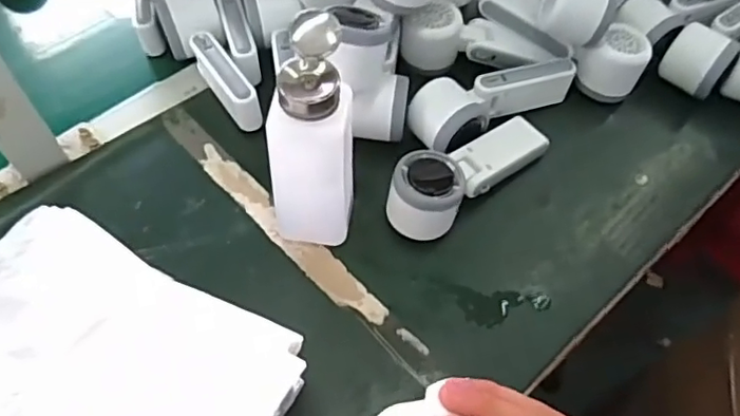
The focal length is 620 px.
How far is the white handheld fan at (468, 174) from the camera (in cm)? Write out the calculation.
Opposite edges: (391, 227), (525, 119)
True size ≈ 14.9 cm
Apparent size = sqrt((525 - 391)^2 + (227 - 119)^2) = 172 px
Depth = focal length * true size / apparent size = 620 * 14.9 / 172 = 53.7 cm
